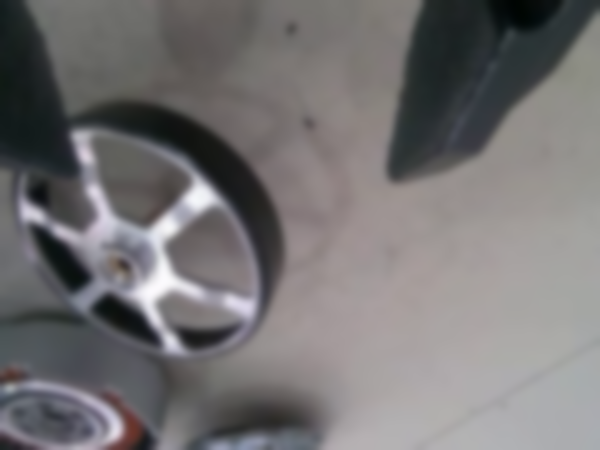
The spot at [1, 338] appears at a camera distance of 7 inches.
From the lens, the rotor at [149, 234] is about 5 inches away.
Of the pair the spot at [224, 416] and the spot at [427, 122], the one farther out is the spot at [224, 416].
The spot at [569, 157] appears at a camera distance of 6 inches.
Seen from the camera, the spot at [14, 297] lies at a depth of 7 inches.
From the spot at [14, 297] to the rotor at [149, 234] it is 4 inches.
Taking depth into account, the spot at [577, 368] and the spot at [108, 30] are 9 inches apart.
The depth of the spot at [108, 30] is 5 inches.
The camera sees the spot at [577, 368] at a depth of 8 inches.
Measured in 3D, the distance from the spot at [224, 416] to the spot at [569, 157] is 8 inches.
